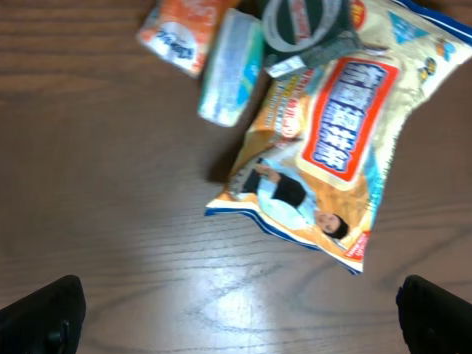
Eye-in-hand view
Query: Which direction and how far sideways to align the fingertips with the dark green packet at pixel x=308, y=25? Roughly is fine. Write numbers in words.
Result: Five centimetres right.
Query: how to center the jaws on the orange packet at pixel x=179, y=28? left or right, up or down, how much
Roughly is fine. Write numbers in words.
Result: Four centimetres left and seven centimetres up.
Query: Please estimate how far the teal packet at pixel x=232, y=73 lies ahead of the gripper tips along its pointing axis. Roughly is fine. Write numbers in words.
Result: Fifteen centimetres.
Query: What planar move lines the claw up with the teal packet at pixel x=232, y=73, no forward motion? Roughly is fine. Write numbers in words.
Result: Zero centimetres left and four centimetres up.
